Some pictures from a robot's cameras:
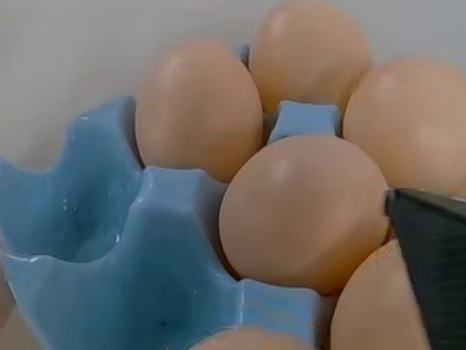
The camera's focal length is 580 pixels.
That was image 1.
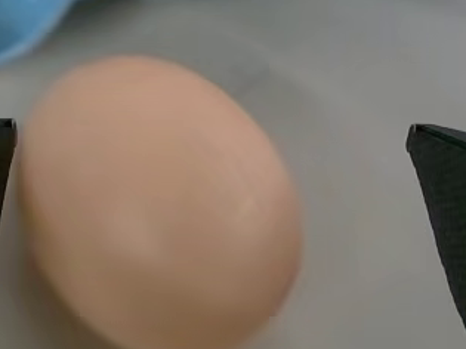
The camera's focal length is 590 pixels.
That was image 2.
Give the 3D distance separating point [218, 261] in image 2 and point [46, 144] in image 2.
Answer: 0.030 meters
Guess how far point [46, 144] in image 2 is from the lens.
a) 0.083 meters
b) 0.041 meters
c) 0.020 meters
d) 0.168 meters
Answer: a) 0.083 meters
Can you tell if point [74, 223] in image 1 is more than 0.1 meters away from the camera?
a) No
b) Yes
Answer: b) Yes
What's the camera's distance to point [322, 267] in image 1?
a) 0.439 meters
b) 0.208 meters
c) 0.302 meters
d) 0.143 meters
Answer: d) 0.143 meters
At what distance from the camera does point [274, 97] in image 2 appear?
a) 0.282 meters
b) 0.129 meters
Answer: b) 0.129 meters
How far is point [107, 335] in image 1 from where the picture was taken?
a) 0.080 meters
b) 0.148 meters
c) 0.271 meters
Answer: b) 0.148 meters
